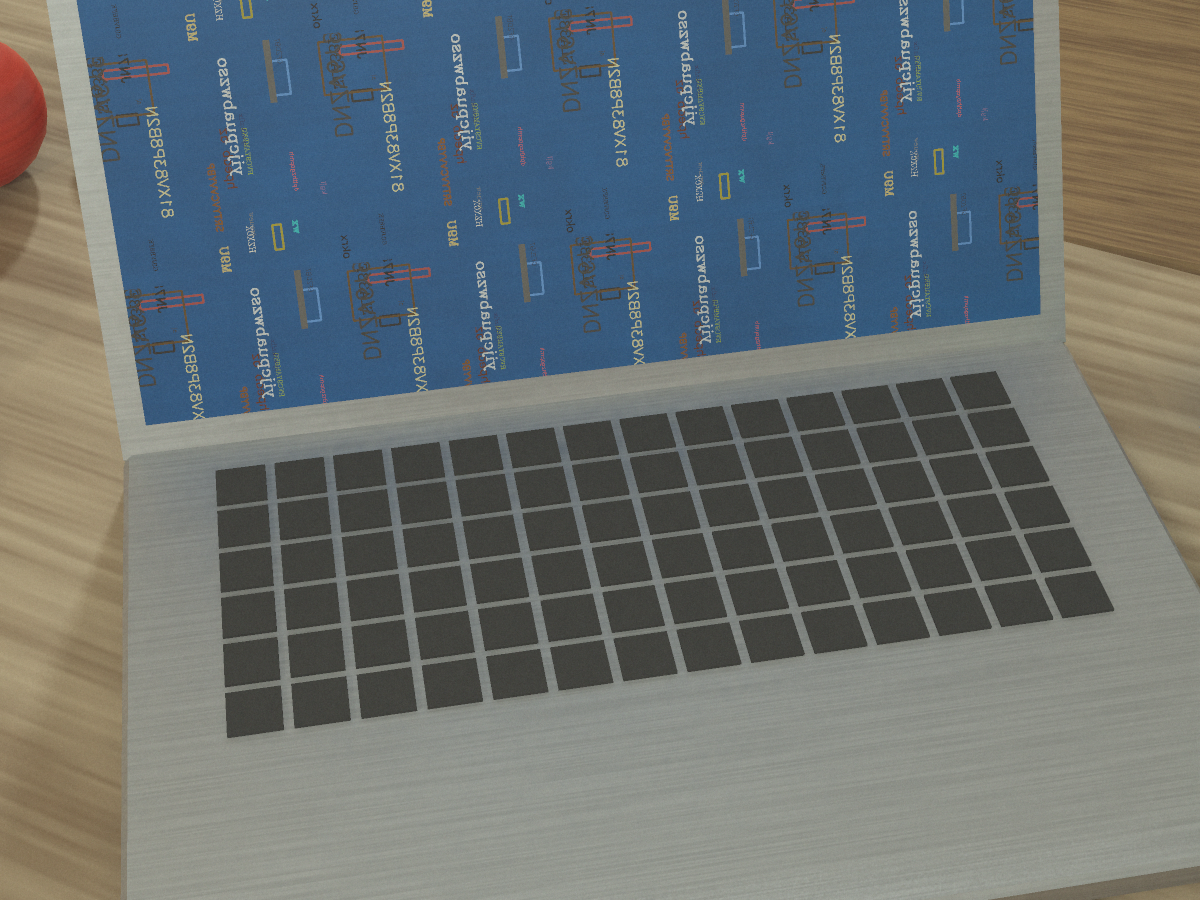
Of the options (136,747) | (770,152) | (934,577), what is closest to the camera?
(136,747)

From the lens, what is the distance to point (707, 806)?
0.532 metres

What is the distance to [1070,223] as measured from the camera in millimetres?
1337

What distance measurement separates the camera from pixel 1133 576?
0.592m

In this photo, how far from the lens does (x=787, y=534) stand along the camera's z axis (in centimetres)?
60.6

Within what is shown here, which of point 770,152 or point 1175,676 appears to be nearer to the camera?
point 1175,676

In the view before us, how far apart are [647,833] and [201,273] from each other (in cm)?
23.5

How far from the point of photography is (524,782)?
0.539 metres

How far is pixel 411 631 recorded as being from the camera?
580mm

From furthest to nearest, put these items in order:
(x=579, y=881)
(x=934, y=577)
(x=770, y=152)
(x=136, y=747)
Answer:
(x=770, y=152), (x=934, y=577), (x=136, y=747), (x=579, y=881)

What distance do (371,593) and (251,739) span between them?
0.204 feet

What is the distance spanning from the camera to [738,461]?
631 millimetres

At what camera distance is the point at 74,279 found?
72.7 cm

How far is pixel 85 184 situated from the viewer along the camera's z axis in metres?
0.613

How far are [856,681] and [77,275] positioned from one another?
34.3 centimetres

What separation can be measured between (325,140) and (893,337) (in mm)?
203

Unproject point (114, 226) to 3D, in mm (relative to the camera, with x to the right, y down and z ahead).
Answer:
(-154, -71, 617)

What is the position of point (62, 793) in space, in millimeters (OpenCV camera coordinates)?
(-153, 98, 553)

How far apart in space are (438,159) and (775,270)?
0.119 meters

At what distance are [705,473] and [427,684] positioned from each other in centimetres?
12.1

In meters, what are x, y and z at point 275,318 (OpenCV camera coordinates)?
(-0.105, -0.043, 0.632)

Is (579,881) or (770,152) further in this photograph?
(770,152)
